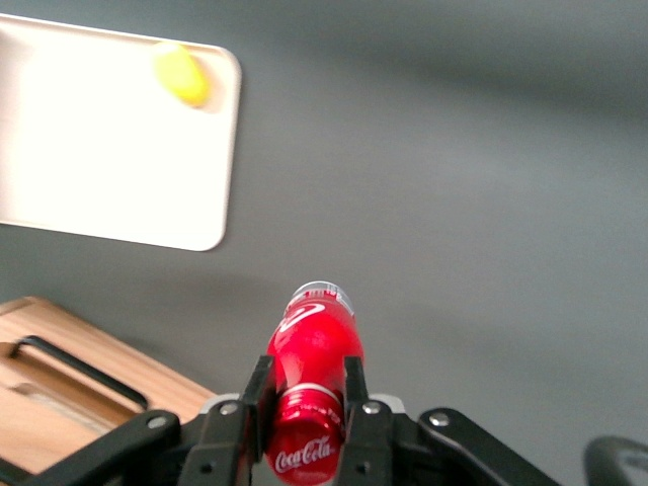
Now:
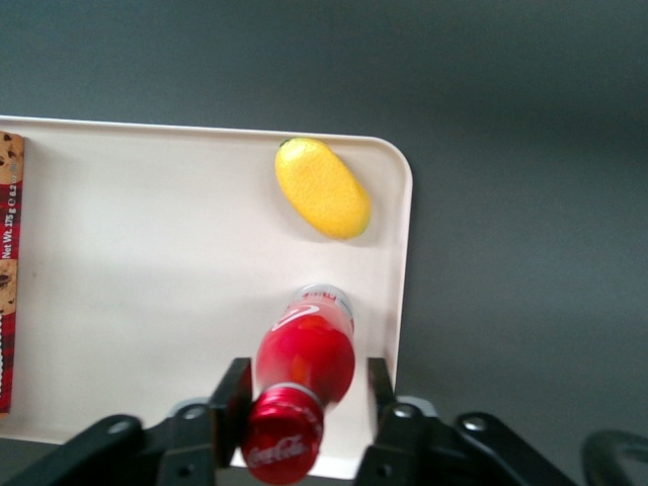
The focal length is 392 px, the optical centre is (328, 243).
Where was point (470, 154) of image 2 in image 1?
[274, 61]
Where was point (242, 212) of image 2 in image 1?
[135, 88]
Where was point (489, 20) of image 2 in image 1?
out of view
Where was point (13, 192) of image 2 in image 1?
out of view
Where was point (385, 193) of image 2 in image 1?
[223, 82]
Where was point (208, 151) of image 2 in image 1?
[113, 47]
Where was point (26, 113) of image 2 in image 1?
out of view
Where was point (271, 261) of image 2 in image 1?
[154, 120]
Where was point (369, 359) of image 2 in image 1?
on the gripper
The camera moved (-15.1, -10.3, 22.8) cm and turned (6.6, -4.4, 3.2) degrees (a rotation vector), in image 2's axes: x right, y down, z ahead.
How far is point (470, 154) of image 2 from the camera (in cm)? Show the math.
In image 1: (274, 61)
Lens distortion: small
With the camera's turn undone = (274, 61) rotated by (-6.6, 4.4, -3.2) degrees = (298, 117)
Disparity in x = 298 − 470 = -172 px
Pixels from centre = 298 − 328 = -30 px
Depth = (focal length × move right − pixels from centre × move ahead) / disparity = (392 × (-15.1) − (-30) × 22.8) / (-172) = (-5919.2 − (-684)) / (-172) = -5235.2 / (-172) = 30.4 cm
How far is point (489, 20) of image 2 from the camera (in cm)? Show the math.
In image 1: out of view, so can't triangulate
Depth by eye ≈ 29.8 cm
